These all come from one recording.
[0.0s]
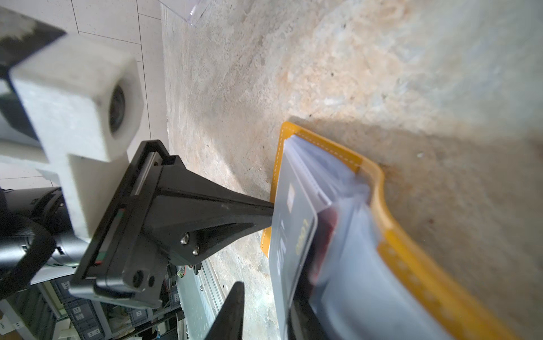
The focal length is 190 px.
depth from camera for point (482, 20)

Depth: 0.053 meters.

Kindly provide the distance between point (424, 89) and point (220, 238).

It comes to 0.136 meters.

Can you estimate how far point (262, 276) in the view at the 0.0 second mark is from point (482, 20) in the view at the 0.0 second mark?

I'd say 0.186 meters.

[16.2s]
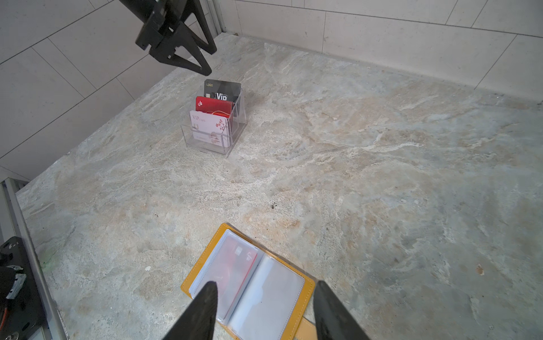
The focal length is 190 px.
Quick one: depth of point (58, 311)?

About 0.295 meters.

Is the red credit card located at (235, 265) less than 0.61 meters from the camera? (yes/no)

yes

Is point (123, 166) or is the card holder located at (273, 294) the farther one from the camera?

Point (123, 166), it's more distant.

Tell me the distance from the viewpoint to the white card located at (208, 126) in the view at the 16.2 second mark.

About 0.380 meters.

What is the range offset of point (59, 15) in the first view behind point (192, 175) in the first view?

Roughly 0.286 meters.

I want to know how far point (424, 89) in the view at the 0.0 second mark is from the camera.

That's 0.065 meters.

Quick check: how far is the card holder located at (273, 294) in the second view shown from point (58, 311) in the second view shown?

~0.340 meters

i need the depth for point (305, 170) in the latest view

Around 0.335 meters.

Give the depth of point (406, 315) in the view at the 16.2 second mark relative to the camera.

Depth: 0.219 meters.

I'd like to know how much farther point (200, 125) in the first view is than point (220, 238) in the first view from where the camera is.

0.143 meters farther.

